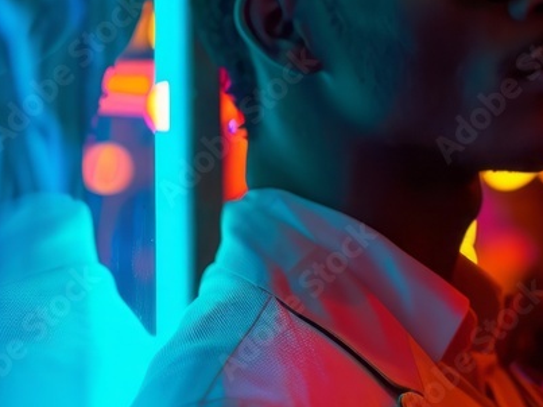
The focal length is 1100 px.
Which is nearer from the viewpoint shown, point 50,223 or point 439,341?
point 439,341

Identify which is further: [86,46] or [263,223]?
[86,46]

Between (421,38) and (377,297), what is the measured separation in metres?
0.31

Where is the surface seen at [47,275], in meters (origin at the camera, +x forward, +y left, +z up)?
(1.51, 0.30, -0.09)

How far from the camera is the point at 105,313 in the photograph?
5.62 feet

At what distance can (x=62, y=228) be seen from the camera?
61.6 inches

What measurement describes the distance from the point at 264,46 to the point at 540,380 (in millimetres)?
736

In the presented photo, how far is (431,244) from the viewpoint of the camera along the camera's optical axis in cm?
140

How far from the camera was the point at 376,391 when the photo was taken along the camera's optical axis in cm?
114

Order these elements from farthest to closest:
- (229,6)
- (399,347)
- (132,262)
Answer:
(132,262), (229,6), (399,347)

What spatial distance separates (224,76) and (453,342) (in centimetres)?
106

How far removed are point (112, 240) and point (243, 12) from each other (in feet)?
1.67

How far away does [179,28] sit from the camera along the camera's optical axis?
1.97 metres

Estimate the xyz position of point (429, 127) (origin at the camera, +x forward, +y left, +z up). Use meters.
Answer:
(1.33, -0.19, 0.09)

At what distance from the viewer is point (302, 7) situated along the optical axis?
1.39m

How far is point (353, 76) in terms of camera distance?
53.1 inches

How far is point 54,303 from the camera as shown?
1529mm

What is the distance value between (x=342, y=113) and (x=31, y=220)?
1.43 feet

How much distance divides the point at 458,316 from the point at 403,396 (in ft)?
0.63

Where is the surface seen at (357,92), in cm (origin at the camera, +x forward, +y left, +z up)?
(135, -11, 14)

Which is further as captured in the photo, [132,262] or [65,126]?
[132,262]

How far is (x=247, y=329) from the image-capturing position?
113 centimetres

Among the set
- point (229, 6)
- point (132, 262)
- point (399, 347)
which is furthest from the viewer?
point (132, 262)
